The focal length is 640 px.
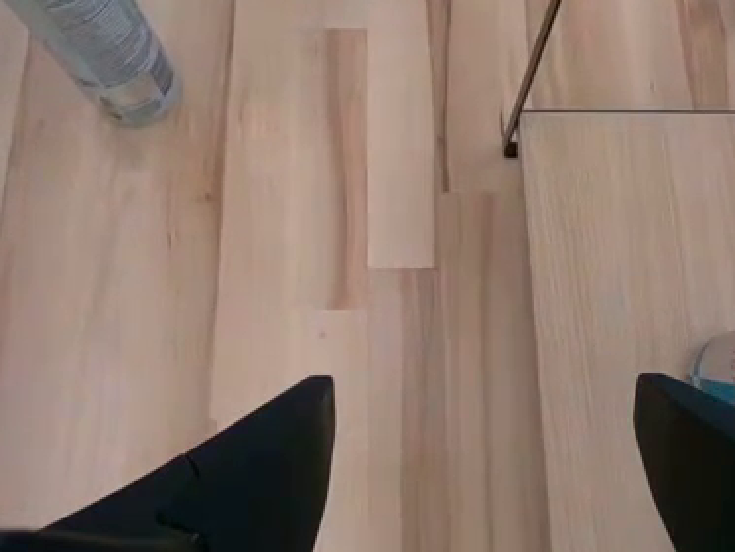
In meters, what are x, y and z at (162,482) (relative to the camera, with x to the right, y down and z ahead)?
(-0.022, 0.022, 0.070)

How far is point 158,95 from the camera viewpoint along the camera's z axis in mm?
423

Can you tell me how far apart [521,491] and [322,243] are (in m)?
0.194

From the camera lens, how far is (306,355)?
39.4cm

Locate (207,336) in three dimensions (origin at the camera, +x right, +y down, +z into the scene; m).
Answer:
(-0.095, 0.037, 0.400)

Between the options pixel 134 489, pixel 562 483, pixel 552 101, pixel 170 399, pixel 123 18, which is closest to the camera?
pixel 134 489

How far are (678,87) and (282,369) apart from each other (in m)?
0.332

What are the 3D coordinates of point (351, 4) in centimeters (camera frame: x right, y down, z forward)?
(-1.0, -19.3, 46.1)

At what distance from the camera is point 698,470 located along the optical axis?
3.21 inches

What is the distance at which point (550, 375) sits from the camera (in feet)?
1.115

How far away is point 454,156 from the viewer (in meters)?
0.425

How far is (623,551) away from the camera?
12.33 inches

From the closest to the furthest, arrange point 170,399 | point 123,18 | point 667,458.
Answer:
point 667,458, point 123,18, point 170,399

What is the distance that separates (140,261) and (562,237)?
0.849 feet

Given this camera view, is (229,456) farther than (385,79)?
No

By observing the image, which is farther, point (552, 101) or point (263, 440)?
point (552, 101)

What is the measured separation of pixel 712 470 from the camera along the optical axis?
3.08 inches

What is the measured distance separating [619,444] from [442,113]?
0.242 m

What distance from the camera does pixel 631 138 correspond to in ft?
1.228

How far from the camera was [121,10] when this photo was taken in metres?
0.358

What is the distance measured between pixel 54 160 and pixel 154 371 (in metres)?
0.157

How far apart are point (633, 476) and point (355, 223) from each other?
222mm

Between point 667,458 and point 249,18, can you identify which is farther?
point 249,18
